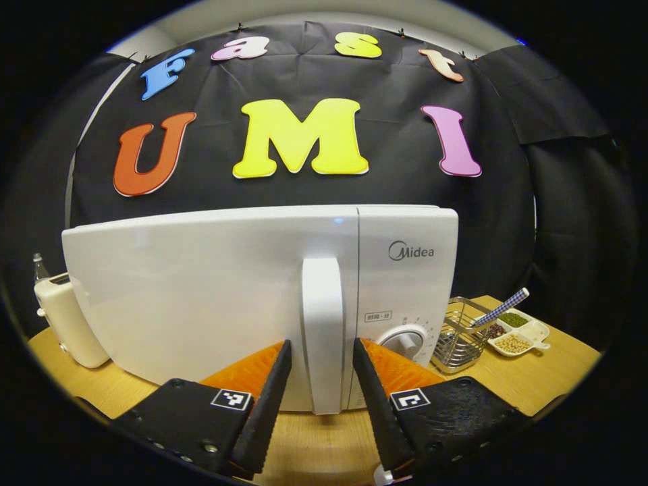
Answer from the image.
The actual distance between the point at (x=203, y=281) and the point at (x=181, y=200) is close to 44.8 centimetres.
In the comparison between the point at (x=181, y=200) and the point at (x=177, y=324), the closer to the camera is the point at (x=177, y=324).
The Euclidean distance from the point at (x=262, y=100) to the point at (x=163, y=358) measures 64.5 centimetres.
Checking the point at (x=163, y=358) against the point at (x=205, y=121), the one with less depth is the point at (x=163, y=358).
As the crow flies, the point at (x=177, y=324) to the point at (x=212, y=316) is 3.7 centimetres.
The range from the camera to the point at (x=262, y=100) is 44.7 centimetres.
From the lens, the point at (x=203, y=281) is about 12.2 centimetres away.
